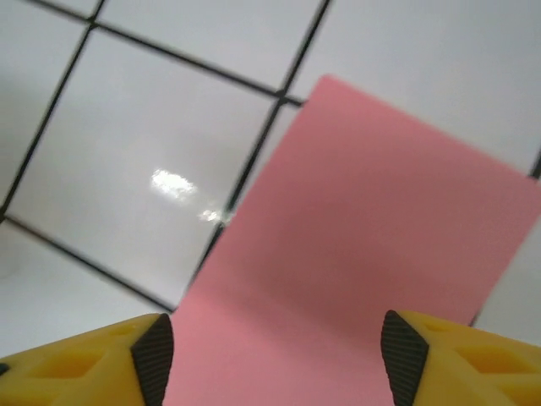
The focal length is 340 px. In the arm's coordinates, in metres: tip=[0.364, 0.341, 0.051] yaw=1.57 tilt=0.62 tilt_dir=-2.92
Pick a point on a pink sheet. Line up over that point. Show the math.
Pink sheet: at (373, 215)
Where the gripper would land: (291, 307)
Offset right in the picture ≈ 0.032 m
Offset up in the picture ≈ 0.035 m
Picture right, in the arm's axes = (cos(yaw), sin(yaw)) = (cos(1.57), sin(1.57)) = (0.001, 1.000)
Picture up, in the arm's axes = (-sin(yaw), cos(yaw)) = (-1.000, 0.001)
Move = offset right × picture right + offset up × picture up = 0.032 × (0.001, 1.000) + 0.035 × (-1.000, 0.001) = (-0.035, 0.032) m
Goal = tip + move = (0.364, 0.341) + (-0.035, 0.032) = (0.329, 0.373) m
Distance to move = √((-0.035)² + 0.032²) = 0.047 m
Lined up to begin with (within 0.02 m)? 0.047 ≥ 0.02, so no
